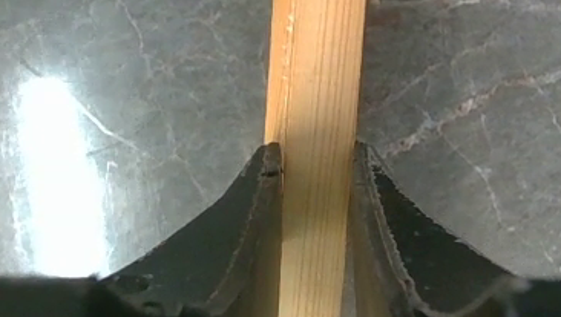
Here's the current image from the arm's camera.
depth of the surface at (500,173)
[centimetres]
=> It's about 16.1 centimetres away.
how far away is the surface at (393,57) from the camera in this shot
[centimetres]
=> The depth is 15.6 centimetres.
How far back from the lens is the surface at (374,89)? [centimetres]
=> 15.8 centimetres.
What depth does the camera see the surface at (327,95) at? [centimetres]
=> Estimated at 14.1 centimetres.
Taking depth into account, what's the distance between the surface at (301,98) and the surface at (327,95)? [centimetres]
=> Best guess: 0.6 centimetres.
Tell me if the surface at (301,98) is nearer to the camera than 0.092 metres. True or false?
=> False
